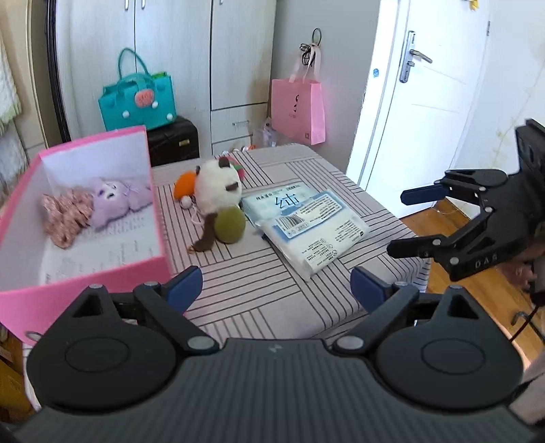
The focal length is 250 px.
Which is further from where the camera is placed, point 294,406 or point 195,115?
point 195,115

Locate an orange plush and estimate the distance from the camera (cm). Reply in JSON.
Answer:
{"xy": [184, 186], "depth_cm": 37.6}

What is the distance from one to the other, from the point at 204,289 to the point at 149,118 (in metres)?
0.855

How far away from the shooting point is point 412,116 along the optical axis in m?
0.953

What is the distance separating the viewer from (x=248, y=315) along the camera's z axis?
0.834ft

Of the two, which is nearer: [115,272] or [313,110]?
[115,272]

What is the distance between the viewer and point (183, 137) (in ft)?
3.163

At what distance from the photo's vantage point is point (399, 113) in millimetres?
908

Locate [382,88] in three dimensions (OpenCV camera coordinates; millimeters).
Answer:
(397, -450, 801)

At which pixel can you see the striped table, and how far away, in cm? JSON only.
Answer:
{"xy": [307, 300], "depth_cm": 27.5}

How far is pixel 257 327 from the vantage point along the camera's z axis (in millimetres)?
244

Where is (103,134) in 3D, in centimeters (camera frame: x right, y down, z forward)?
(-27.3, -12.1, 32.6)

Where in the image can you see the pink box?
[62,296]

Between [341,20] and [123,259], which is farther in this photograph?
[341,20]

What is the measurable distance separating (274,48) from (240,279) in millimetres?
1293

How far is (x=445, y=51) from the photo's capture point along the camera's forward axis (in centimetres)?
78.8

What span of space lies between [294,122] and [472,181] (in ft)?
3.075

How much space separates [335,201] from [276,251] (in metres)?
0.122

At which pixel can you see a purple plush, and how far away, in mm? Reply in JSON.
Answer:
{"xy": [116, 201], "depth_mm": 322}

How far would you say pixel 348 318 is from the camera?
0.264 metres

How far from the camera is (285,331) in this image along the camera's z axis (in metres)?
0.243
